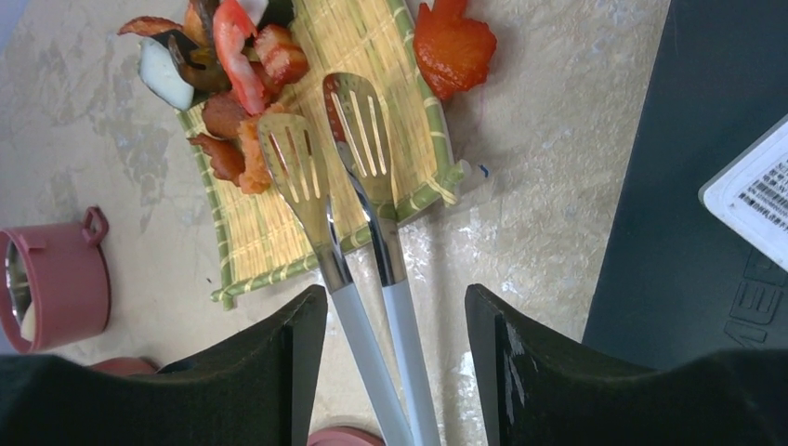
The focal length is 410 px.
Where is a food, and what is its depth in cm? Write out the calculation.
Location: (455, 42)
Edges: (416, 60), (488, 26)
Span in the image = sqrt((488 - 416)^2 + (60 - 26)^2) = 80 px
Actual span ≈ 3.7 cm
Depth = focal length * actual span / span in the image = 410 * 3.7 / 80 = 19.0 cm
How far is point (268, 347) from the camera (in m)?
0.09
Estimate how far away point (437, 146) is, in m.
0.20
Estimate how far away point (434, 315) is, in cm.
23.7
